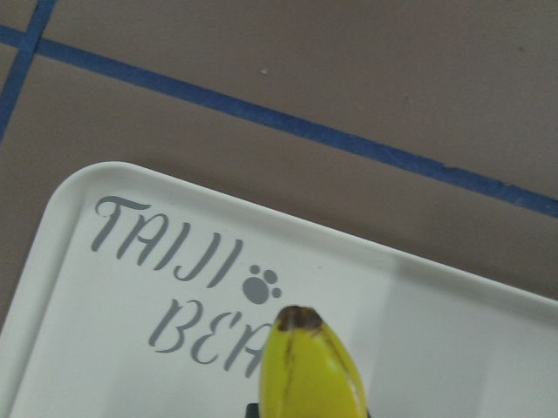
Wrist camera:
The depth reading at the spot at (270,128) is 21.7 centimetres.
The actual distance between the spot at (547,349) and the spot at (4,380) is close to 27.0 centimetres.
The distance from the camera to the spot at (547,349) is 20.3 centimetres.
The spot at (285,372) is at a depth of 11.8 centimetres.
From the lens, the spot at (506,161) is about 21.6 centimetres away.
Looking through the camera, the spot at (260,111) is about 21.8 centimetres away.
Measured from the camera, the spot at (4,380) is 19.7 centimetres away.
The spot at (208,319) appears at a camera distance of 20.4 centimetres.
